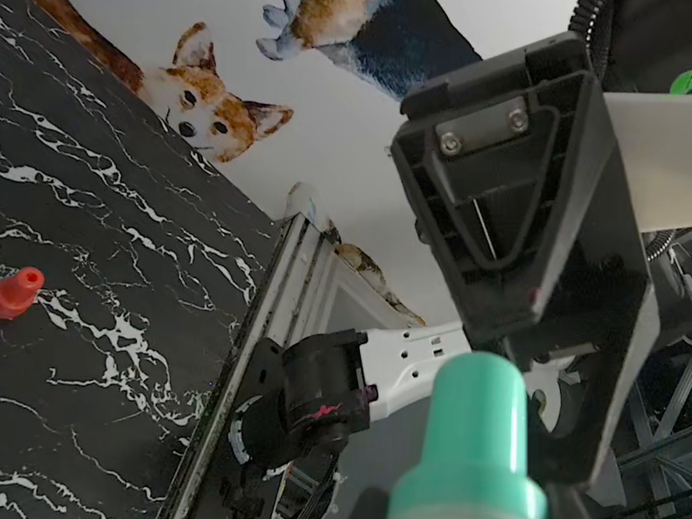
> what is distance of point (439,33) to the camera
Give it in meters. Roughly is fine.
0.61
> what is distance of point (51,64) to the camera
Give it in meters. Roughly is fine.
0.62
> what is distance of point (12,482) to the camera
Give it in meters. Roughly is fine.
0.45
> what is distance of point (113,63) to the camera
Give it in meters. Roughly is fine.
0.73
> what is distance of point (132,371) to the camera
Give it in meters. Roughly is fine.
0.54
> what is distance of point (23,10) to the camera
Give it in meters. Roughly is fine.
0.63
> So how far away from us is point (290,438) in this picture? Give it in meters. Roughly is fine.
0.51
